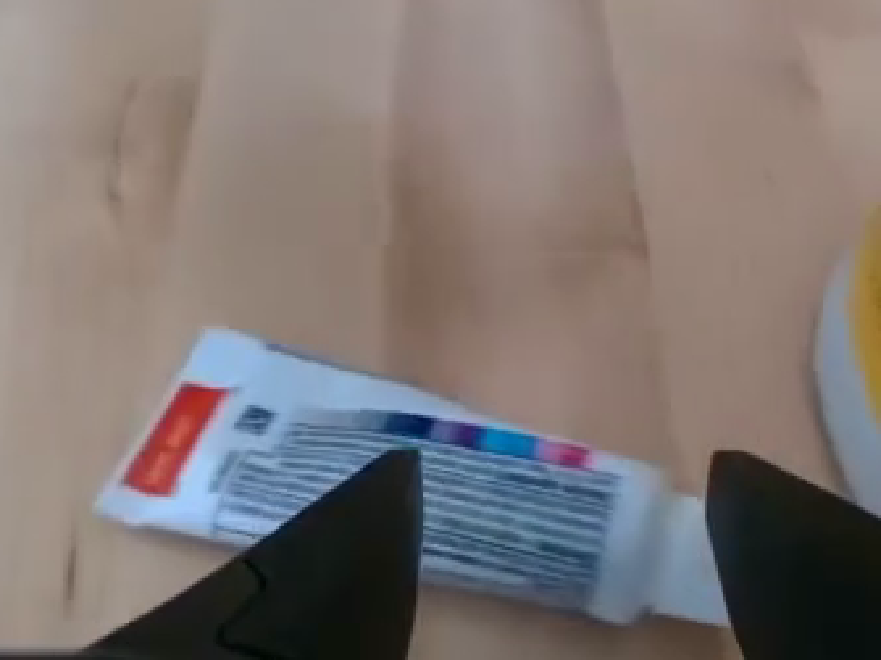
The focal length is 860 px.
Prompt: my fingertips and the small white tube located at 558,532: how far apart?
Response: 0.3 inches

